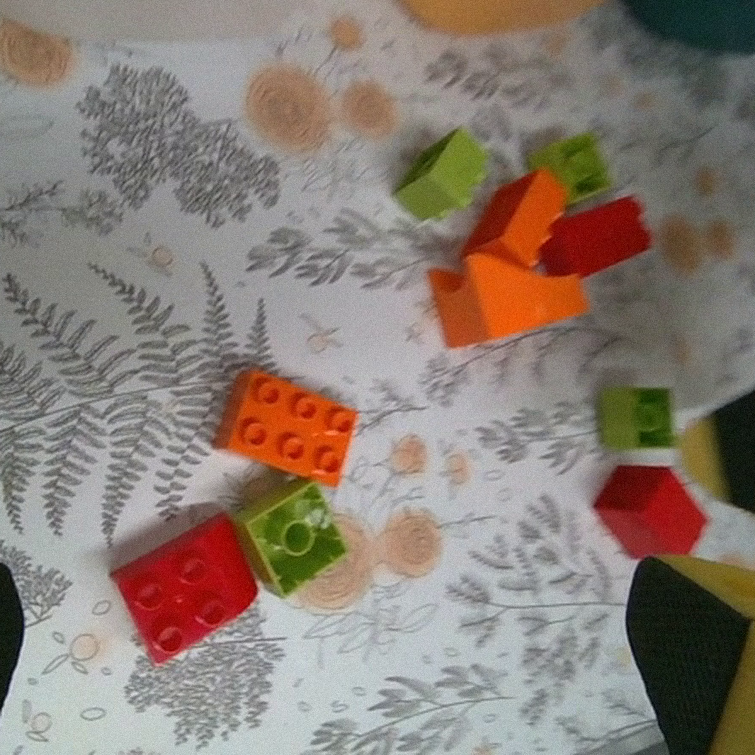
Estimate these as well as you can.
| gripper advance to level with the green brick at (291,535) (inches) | 5.0 |
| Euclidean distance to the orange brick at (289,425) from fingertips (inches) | 6.2 |
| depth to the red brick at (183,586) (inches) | 8.9 |
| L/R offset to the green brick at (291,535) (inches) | left: 0.4 |
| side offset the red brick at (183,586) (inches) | left: 1.8 |
